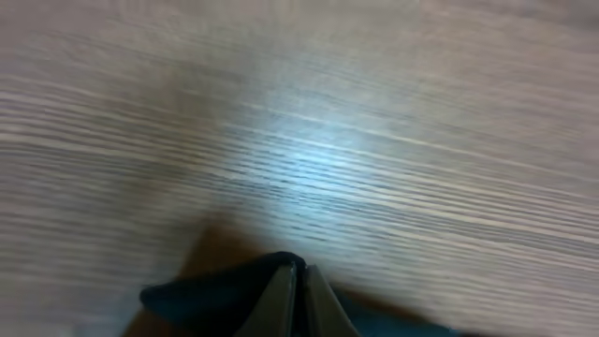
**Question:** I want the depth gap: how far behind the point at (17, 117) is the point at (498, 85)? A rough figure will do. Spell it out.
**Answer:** Six centimetres.

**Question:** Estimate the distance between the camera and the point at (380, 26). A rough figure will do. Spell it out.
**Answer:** Nineteen centimetres.

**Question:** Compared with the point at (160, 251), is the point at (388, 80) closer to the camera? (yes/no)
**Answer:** No.

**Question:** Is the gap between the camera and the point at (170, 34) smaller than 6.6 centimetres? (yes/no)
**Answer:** No.

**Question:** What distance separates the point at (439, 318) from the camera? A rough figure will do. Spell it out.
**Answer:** Twenty centimetres.

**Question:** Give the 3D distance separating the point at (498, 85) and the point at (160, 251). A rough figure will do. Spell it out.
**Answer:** Twenty-four centimetres.

